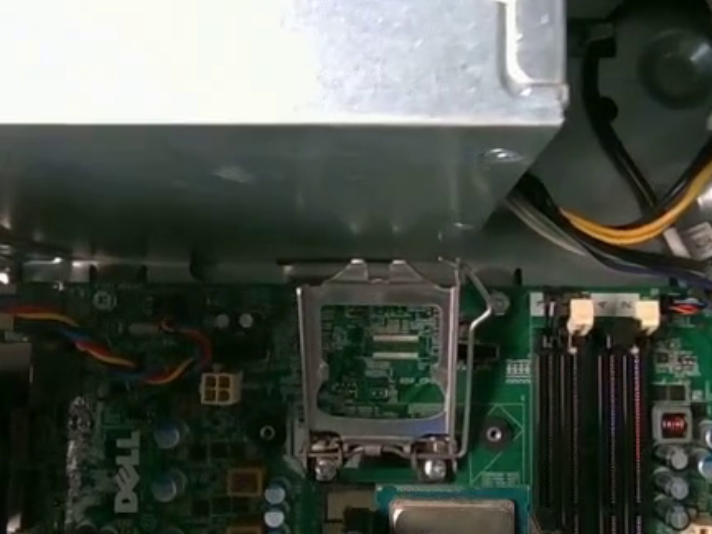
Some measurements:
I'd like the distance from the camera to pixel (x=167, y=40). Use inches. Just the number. 3.3
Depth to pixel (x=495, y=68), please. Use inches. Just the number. 3.1
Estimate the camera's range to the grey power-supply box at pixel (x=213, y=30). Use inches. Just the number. 3.2
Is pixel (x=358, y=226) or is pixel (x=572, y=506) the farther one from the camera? pixel (x=572, y=506)
